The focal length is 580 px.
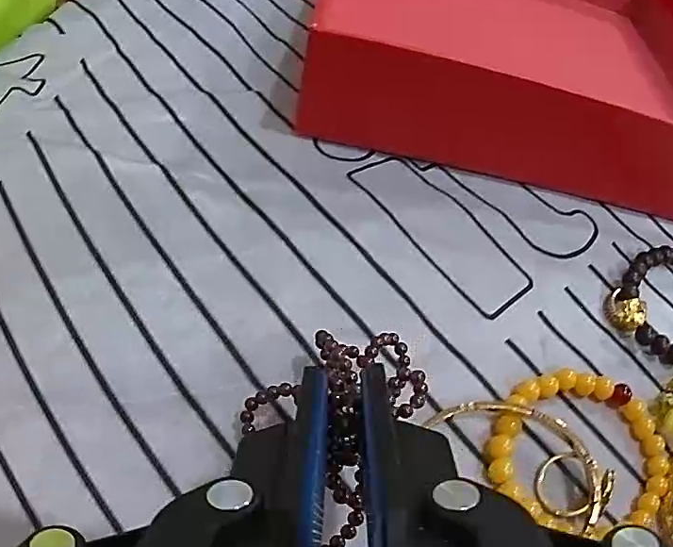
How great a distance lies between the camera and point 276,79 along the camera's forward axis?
24.1cm

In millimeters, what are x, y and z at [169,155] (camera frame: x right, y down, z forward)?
(-62, -43, 205)

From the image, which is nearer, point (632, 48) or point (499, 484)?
point (499, 484)

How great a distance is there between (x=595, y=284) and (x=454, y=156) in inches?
2.92

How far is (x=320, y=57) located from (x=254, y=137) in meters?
0.044

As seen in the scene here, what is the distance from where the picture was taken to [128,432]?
14.5 centimetres

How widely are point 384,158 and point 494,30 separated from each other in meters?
0.151

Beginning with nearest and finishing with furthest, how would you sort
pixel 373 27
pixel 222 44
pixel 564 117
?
pixel 564 117, pixel 222 44, pixel 373 27

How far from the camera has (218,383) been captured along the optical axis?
158mm

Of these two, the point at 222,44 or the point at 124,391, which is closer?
the point at 124,391

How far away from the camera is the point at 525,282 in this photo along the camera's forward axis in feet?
0.654

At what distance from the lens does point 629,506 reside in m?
0.155

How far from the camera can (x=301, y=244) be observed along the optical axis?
19.1 cm

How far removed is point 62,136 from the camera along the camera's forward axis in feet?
0.648

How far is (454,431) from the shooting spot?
16.3cm

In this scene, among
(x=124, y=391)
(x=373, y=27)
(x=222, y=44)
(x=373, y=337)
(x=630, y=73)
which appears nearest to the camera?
(x=124, y=391)

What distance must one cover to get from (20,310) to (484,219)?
0.540ft

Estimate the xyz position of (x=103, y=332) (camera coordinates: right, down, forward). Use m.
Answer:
(-0.068, 0.018, 0.159)

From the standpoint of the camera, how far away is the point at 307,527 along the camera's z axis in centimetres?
7.0

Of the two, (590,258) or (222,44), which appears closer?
(590,258)

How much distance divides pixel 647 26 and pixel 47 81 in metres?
0.395

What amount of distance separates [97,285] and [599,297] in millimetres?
175

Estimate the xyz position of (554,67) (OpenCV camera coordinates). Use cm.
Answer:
(12.5, -11.6, 29.9)
